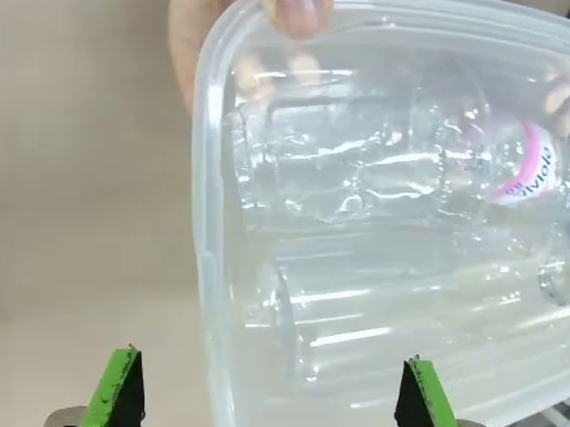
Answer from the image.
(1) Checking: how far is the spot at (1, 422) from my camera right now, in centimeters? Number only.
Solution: 36.1
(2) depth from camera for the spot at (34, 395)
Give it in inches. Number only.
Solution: 14.4
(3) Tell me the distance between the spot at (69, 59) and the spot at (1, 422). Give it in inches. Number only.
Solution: 13.3
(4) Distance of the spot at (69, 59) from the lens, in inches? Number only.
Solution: 12.2
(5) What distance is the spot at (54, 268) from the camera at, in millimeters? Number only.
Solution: 346
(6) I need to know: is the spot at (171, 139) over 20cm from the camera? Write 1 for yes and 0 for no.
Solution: 1
